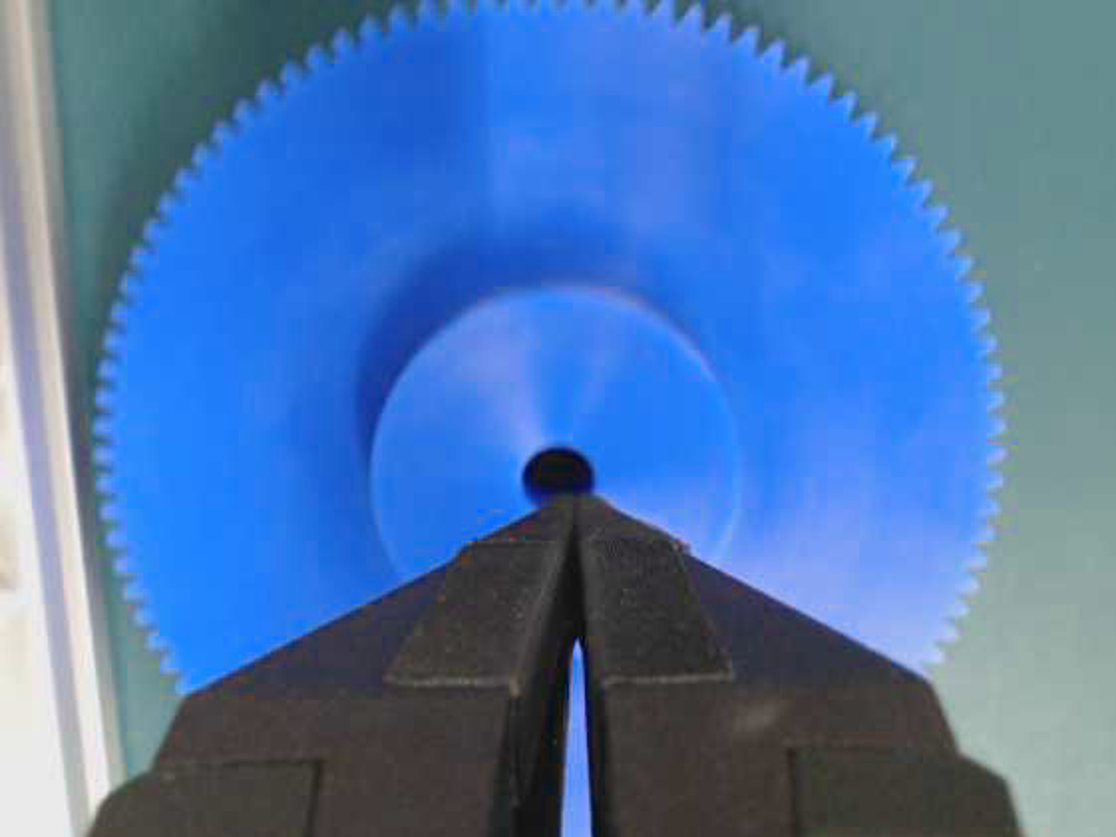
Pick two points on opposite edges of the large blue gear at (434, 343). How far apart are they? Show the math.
Actual size ≈ 14.9 cm
Edges: (109, 353), (980, 327)
Size in pixels = √((980 − 109)² + (353 − 327)²) = 871 px
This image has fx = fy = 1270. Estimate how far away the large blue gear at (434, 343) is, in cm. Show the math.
Depth = focal length × actual size / size in pixels = 1270 × 14.9 / 871 = 21.7 cm
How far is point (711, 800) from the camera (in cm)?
8.7
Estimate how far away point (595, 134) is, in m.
0.210
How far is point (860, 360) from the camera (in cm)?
22.0
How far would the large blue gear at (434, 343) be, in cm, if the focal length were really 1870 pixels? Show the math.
Depth = focal length × actual size / size in pixels = 1870 × 14.9 / 871 = 32.0 cm
